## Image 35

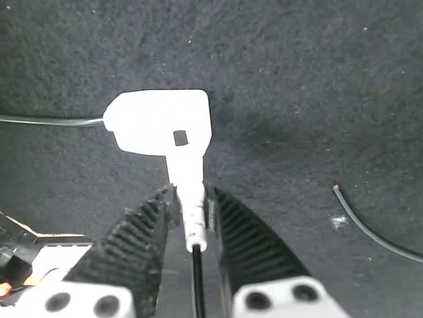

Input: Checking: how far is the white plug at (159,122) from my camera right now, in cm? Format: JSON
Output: {"answer_cm": 14.3}
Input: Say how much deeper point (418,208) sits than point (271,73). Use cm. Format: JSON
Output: {"answer_cm": 3.4}
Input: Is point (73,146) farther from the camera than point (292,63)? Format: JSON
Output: {"answer": true}
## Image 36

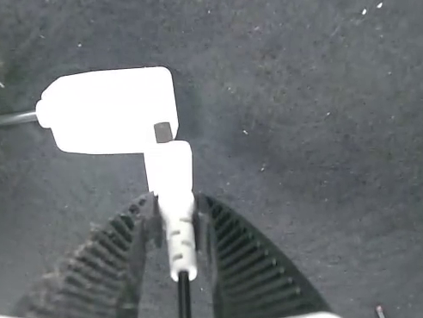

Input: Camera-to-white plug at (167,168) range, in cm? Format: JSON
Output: {"answer_cm": 13.2}
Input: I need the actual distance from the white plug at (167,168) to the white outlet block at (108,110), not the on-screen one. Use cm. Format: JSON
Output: {"answer_cm": 3.6}
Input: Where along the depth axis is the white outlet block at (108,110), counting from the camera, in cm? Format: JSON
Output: {"answer_cm": 14.8}
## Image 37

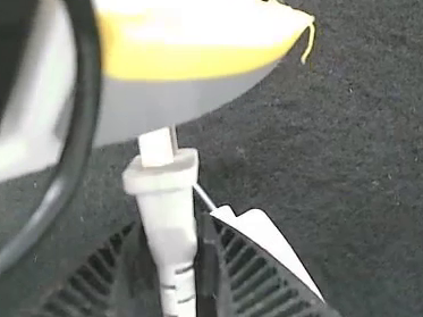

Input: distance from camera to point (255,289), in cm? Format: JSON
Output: {"answer_cm": 10.3}
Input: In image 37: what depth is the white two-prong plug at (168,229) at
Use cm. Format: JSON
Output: {"answer_cm": 12.1}
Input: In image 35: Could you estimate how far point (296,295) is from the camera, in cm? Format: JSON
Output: {"answer_cm": 7.6}
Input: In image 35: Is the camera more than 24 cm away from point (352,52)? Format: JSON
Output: {"answer": false}
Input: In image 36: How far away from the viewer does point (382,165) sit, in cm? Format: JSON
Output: {"answer_cm": 17.7}
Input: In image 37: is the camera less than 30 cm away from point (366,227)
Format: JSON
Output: {"answer": true}
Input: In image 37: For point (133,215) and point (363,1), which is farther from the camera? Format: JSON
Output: {"answer": "point (363,1)"}
